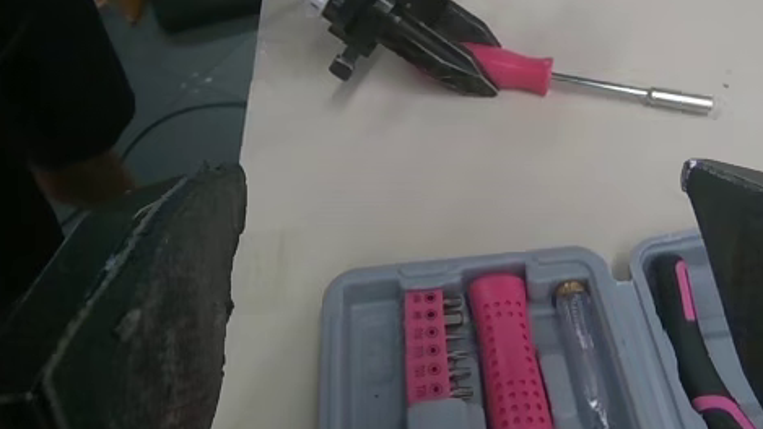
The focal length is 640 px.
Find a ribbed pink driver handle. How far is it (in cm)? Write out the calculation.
Location: (510, 379)
Opposite edges: (485, 397), (544, 388)
Span in the image = √((544 − 485)² + (397 − 388)²) = 60 px
Physical span ≈ 2.2 cm
Distance from the camera = focal length × physical span / span in the image = 640 × 2.2 / 60 = 23.5 cm
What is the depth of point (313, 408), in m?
0.25
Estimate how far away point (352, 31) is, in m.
0.35
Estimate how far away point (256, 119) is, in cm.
36.6
